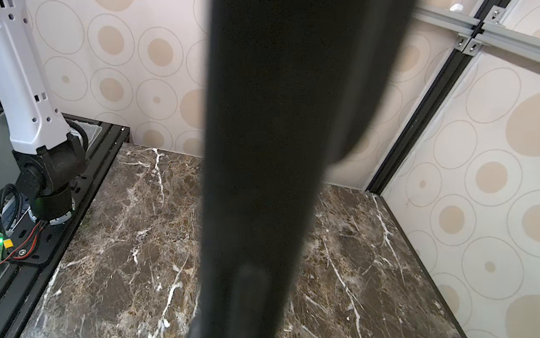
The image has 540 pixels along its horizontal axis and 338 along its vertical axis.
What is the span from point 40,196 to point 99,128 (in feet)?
1.039

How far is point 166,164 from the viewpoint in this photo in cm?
65.3

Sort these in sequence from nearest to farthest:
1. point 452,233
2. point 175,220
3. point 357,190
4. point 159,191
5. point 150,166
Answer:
point 175,220 < point 159,191 < point 150,166 < point 452,233 < point 357,190

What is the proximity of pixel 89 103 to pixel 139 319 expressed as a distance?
529 mm

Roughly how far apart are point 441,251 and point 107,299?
680mm

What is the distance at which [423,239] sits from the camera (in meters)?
0.745

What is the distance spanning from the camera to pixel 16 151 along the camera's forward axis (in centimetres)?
34.3

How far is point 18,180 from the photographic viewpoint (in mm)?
372

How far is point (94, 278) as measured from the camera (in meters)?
0.401

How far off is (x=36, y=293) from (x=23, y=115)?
0.232 meters

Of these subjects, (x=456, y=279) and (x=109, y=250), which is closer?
(x=109, y=250)

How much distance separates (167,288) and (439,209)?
620mm

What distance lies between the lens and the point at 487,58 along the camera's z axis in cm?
68.2

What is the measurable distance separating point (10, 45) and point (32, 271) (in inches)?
11.62

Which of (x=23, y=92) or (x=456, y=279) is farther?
(x=456, y=279)

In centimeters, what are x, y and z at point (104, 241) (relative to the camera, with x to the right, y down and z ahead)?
(-28.4, 11.7, 45.1)

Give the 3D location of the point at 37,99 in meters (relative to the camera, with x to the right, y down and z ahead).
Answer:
(-0.304, -0.086, 0.329)

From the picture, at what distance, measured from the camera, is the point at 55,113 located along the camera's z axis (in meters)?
0.357

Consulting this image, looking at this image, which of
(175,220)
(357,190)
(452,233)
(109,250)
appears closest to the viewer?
(109,250)

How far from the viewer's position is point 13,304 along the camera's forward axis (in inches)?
13.23

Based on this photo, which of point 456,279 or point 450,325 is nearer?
point 450,325

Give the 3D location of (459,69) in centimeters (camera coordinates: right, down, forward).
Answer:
(42.1, -21.4, 72.7)

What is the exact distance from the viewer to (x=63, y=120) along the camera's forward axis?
1.214 feet
